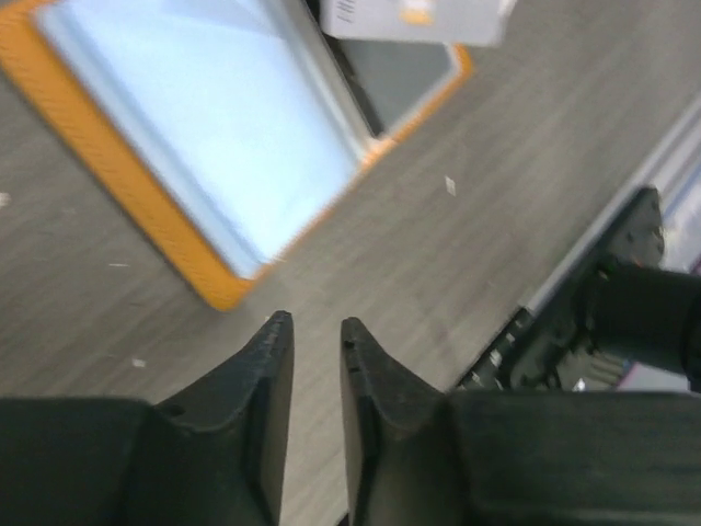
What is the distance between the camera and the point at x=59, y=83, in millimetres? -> 122 mm
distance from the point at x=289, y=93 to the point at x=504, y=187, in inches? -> 5.7 in
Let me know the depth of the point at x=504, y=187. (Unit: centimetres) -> 25.9 cm
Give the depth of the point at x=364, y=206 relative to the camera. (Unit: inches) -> 7.8 in
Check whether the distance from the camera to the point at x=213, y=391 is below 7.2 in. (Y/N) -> Y
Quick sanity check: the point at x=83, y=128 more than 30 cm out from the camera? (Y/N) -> N
